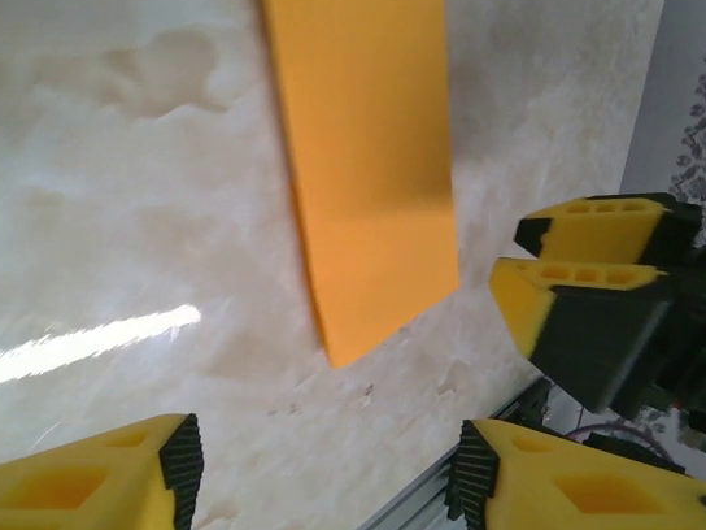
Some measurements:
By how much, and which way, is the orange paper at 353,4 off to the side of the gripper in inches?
It's 0.4 inches right.
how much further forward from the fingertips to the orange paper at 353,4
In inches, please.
Estimated 6.7 inches.
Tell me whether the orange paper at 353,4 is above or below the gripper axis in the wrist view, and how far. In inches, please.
Looks like 2.9 inches up.
